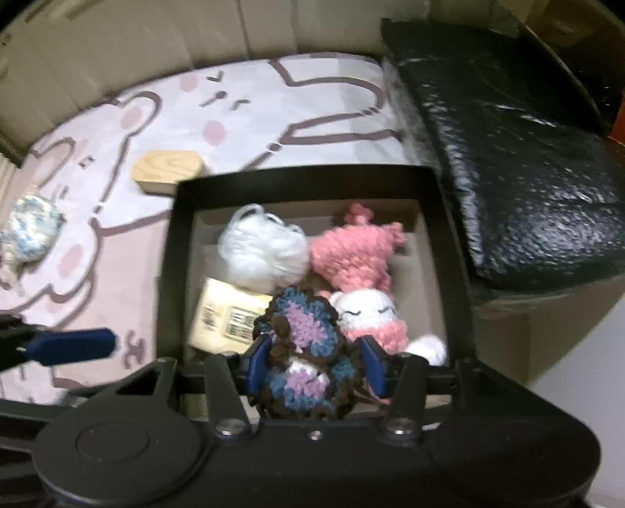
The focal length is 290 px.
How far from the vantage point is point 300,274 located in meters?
0.210

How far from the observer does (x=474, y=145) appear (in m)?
0.192

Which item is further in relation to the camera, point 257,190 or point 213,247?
point 213,247

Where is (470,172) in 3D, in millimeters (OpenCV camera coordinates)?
(113, -74, 188)

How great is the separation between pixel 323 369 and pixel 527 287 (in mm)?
159

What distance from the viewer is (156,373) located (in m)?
0.079

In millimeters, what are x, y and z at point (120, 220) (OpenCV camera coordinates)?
(-219, -56, 264)

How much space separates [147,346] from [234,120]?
0.263 meters

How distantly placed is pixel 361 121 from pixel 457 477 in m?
0.331

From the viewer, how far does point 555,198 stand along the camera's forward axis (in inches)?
6.84

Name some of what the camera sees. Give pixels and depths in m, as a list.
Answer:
- wooden oval block (168, 170): 0.256 m
- beige packet (223, 313): 0.198 m
- black open box (172, 242): 0.186 m
- black wrapped package (520, 156): 0.184 m
- white yarn ball (262, 250): 0.195 m

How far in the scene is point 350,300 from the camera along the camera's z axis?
7.14 inches

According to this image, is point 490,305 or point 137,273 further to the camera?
point 137,273

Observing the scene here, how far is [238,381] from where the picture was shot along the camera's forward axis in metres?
0.097

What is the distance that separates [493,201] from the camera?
0.179 meters

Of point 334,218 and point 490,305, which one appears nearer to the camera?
point 490,305

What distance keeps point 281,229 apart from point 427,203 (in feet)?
0.382

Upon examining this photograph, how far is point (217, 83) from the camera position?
32.6cm
